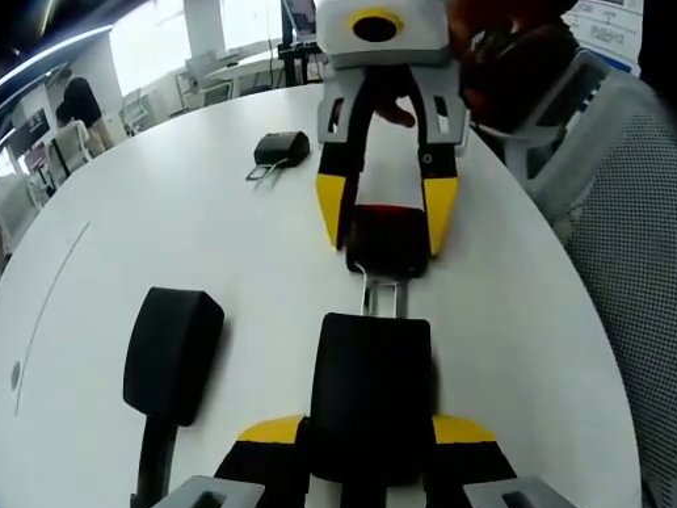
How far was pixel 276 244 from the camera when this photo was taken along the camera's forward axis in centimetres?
19.7

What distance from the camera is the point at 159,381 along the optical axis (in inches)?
4.26

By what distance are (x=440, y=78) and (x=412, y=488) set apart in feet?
0.76

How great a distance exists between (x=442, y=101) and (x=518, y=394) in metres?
0.18

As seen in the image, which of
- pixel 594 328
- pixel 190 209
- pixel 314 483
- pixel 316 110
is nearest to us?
pixel 314 483

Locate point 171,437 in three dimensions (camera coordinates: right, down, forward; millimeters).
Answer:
(-96, 96, 107)

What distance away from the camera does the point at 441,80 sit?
14.6 cm

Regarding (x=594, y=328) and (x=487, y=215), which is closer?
(x=594, y=328)

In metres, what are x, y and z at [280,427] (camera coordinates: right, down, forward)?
(-0.022, 0.062, 0.084)

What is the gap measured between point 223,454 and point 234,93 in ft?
6.73

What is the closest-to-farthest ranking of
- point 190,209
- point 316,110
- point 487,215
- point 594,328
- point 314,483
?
point 314,483
point 594,328
point 487,215
point 190,209
point 316,110

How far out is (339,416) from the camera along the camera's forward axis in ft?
0.29

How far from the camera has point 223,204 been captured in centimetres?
24.3

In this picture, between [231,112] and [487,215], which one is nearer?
[487,215]

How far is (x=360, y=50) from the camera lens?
13.8cm

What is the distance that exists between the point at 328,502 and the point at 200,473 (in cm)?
6.8

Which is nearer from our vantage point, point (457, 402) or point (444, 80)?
point (457, 402)

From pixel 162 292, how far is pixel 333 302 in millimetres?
105

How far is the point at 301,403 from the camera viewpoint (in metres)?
0.12

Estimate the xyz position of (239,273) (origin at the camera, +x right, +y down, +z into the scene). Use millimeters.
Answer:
(-68, 12, 181)

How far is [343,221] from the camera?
184 mm

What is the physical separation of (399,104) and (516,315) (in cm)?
38.5

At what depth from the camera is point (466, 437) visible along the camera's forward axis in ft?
0.23
